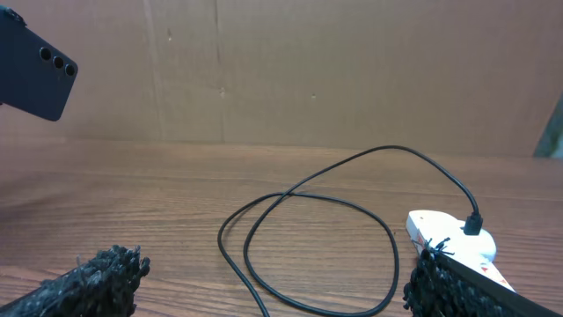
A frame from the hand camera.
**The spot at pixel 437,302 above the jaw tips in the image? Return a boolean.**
false

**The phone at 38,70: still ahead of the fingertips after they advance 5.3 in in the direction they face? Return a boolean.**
true

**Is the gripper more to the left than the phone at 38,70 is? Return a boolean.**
false

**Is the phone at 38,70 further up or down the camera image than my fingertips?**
up

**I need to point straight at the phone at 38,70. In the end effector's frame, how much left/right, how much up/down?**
left by 9.8 in, up by 1.3 in

